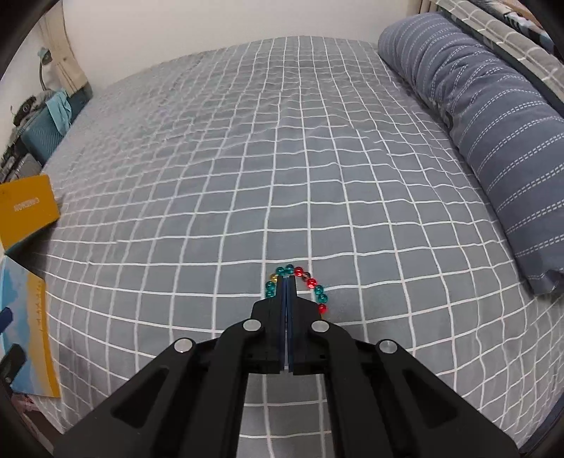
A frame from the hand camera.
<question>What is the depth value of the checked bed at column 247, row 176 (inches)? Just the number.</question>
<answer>11.8</answer>
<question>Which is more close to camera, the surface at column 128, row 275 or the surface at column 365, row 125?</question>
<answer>surface at column 128, row 275</answer>
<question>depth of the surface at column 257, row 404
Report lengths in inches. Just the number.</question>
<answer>5.8</answer>
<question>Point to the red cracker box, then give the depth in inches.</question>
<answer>red cracker box not found</answer>
